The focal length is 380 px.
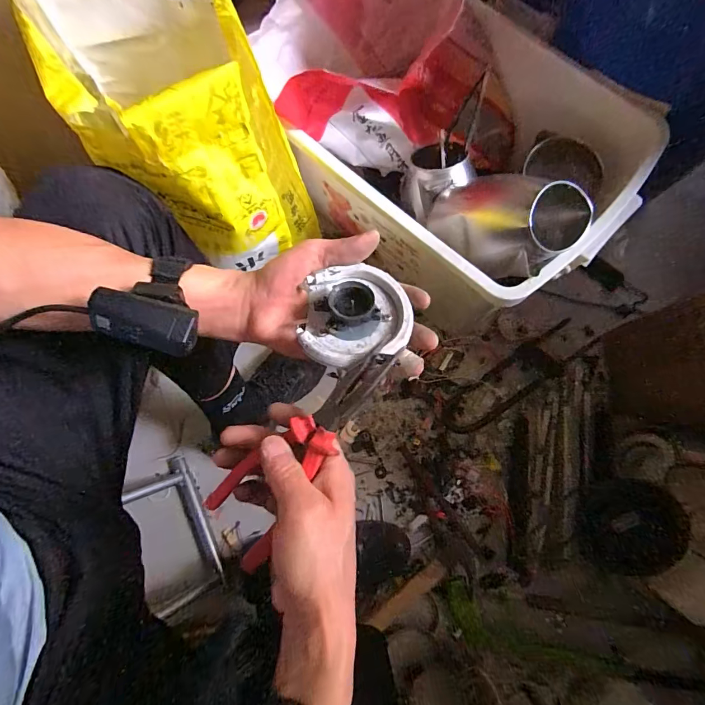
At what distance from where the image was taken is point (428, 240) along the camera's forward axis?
0.479 meters

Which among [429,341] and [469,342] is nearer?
[429,341]

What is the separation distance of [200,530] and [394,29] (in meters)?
0.875

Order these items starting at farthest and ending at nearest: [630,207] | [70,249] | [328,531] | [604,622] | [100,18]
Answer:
[604,622]
[630,207]
[100,18]
[70,249]
[328,531]

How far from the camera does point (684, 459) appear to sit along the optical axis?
1.927 ft

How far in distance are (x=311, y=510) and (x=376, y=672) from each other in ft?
1.513

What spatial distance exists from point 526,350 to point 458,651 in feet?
1.740

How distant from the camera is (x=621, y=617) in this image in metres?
0.557

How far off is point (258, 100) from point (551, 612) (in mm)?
816

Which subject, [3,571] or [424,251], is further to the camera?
[424,251]

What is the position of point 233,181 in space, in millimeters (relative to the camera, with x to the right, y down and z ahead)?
(-124, -181, 400)

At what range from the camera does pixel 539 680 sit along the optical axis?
0.571 m

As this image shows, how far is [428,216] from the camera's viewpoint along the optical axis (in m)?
0.564

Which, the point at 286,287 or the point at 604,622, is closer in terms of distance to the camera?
the point at 286,287

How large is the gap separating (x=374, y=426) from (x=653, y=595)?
0.507 metres

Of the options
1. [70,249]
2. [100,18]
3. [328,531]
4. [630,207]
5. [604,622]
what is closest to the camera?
[328,531]

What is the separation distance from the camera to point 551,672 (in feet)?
1.882

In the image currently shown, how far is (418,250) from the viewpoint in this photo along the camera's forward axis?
55.3 centimetres

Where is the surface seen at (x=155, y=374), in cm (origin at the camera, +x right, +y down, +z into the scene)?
(-38.8, 4.2, 77.7)

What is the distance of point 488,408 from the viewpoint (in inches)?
27.47

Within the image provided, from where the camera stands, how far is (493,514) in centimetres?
64.4

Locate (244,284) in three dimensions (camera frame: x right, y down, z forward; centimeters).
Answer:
(-8.9, -5.8, 32.1)

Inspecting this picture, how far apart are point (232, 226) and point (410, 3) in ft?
1.409
